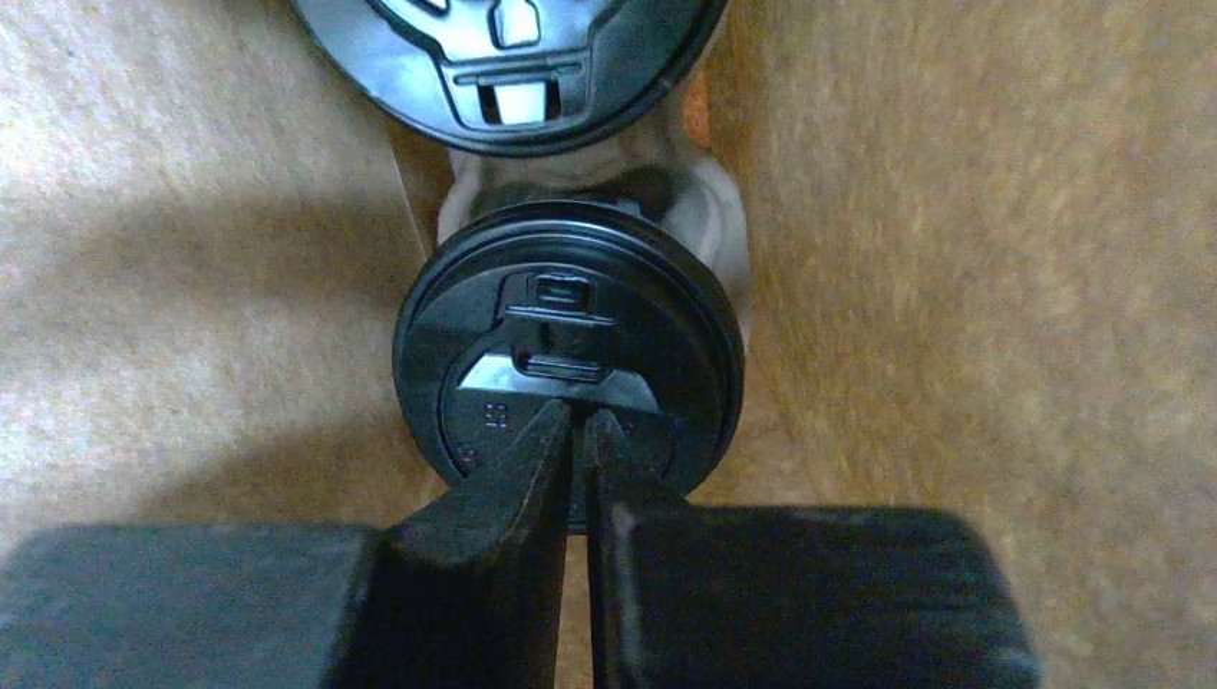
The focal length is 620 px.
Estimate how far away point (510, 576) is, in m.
0.073
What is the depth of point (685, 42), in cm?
14.9
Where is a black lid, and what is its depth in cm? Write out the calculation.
Pixel: (564, 307)
Edge pixels: (395, 335), (742, 353)
Size in pixels = sqrt((742 - 395)^2 + (353 - 335)^2) = 347 px
Actual size ≈ 10.3 cm
Distance = focal length * actual size / size in pixels = 620 * 10.3 / 347 = 18.4 cm
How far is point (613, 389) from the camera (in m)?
0.179
